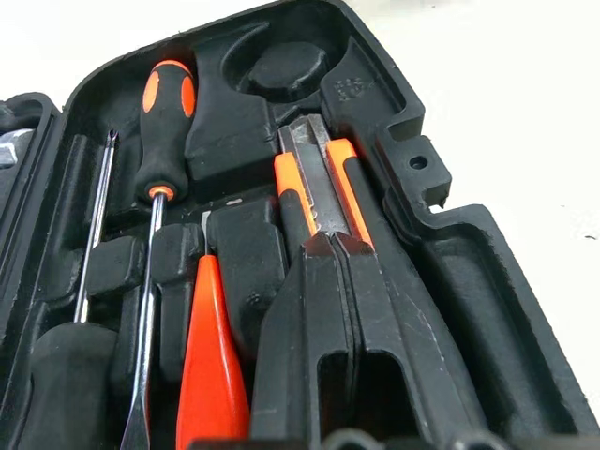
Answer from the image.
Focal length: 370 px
Depth comparison between the thin all-orange screwdriver at (x=211, y=367) and the orange-and-black utility knife at (x=314, y=187): which is farther? the orange-and-black utility knife
Depth comparison between the point at (x=480, y=307) and the point at (x=210, y=255): which is farther? the point at (x=210, y=255)
Depth comparison between the point at (x=197, y=191) and the point at (x=408, y=319): which is farther? the point at (x=197, y=191)
Depth comparison between the point at (x=372, y=142) and the point at (x=286, y=114): which is farther? the point at (x=286, y=114)
How far do you reckon the point at (x=480, y=307) is from the thin all-orange screwdriver at (x=211, y=367) in millimetres? 68 mm
Checking: how far is the orange-and-black utility knife at (x=314, y=187) from the point at (x=286, y=114) in millimetres? 41 mm
